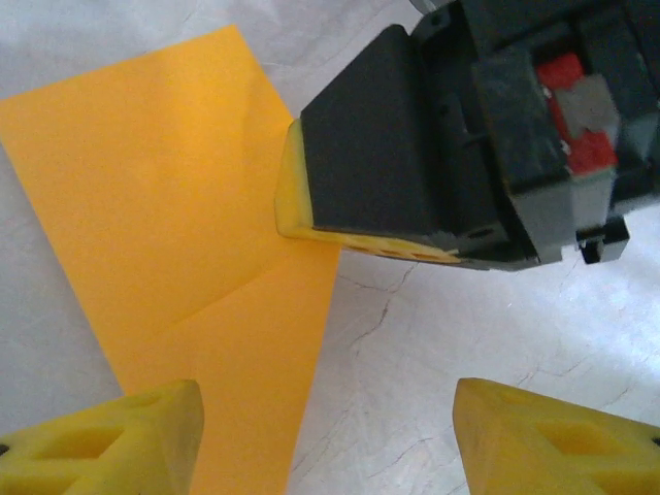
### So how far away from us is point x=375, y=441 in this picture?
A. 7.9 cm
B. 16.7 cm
B.

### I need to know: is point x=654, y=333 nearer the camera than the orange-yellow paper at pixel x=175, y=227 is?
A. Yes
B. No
B.

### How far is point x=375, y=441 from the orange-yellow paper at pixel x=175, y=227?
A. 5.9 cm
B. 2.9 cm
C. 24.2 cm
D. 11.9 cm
D.

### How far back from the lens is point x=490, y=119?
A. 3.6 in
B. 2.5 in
B.

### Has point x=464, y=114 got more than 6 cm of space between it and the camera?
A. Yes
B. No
A.

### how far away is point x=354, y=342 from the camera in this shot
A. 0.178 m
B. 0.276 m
A.

